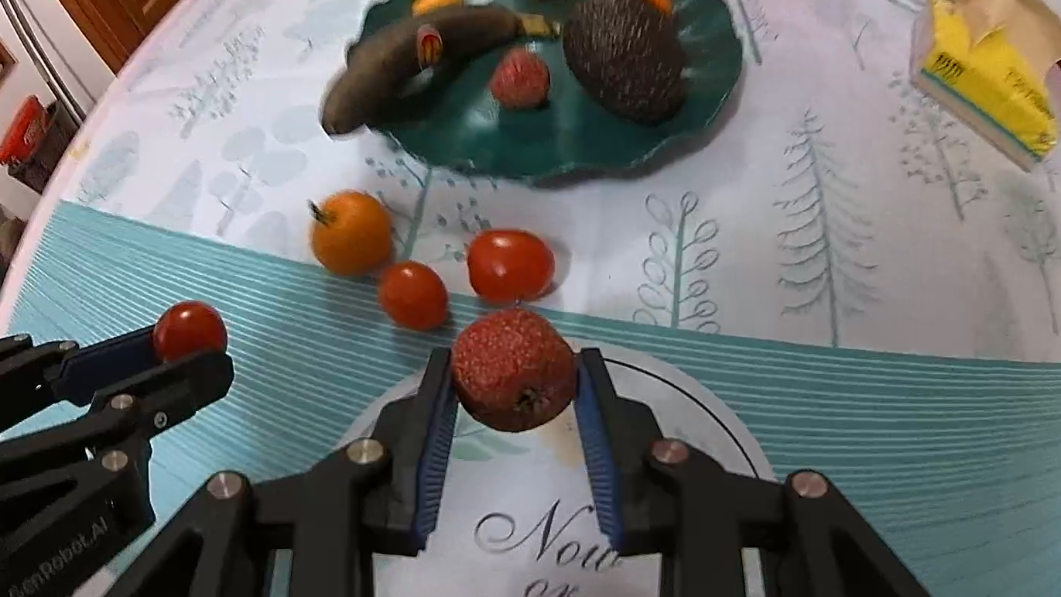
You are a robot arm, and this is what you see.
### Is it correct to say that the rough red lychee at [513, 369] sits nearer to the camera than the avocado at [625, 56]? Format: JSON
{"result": "yes"}

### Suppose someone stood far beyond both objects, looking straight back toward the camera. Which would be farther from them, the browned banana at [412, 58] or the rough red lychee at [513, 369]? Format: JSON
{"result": "the rough red lychee"}

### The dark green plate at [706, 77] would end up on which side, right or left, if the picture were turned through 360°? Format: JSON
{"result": "right"}

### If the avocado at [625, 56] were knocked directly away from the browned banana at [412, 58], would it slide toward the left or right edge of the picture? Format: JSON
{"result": "right"}

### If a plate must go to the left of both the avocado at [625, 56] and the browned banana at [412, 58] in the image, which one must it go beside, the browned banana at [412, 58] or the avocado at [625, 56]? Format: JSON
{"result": "the browned banana"}

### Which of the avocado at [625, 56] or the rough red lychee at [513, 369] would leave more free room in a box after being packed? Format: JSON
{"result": "the rough red lychee"}

